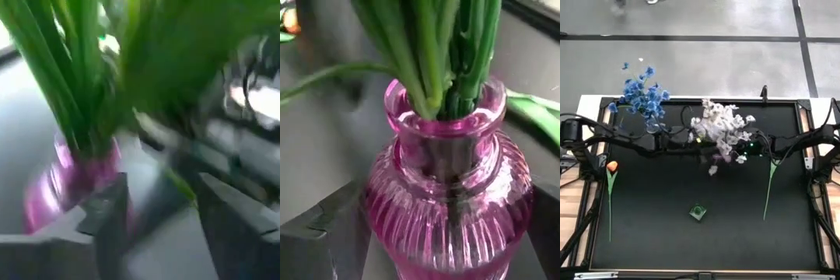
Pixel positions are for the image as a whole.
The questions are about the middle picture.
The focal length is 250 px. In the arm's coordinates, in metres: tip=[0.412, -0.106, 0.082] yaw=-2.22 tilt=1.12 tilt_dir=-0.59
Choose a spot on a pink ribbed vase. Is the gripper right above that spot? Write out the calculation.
Pink ribbed vase: pixel (449, 226)
Going straight down, the gripper lands at: (454, 182)
Error right in the image ≈ -0.003 m
Error up in the image ≈ -0.027 m
Image right, in the arm's axes = (cos(yaw), sin(yaw)) = (cos(-2.22), sin(-2.22)) = (-0.605, -0.797)
Image up, in the arm's axes = (-sin(yaw), cos(yaw)) = (0.797, -0.605)
Move = error right * image right + error up * image up = -0.003 * (-0.605, -0.797) + (-0.027) * (0.797, -0.605) = (-0.020, 0.019) m
Goal = tip + move = (0.412, -0.106) + (-0.020, 0.019) = (0.392, -0.087) m
Length of the move = sqrt((-0.020)^2 + 0.019^2) = 0.028 m
Lined up (within 0.02 m)? 0.028 >= 0.02, so no
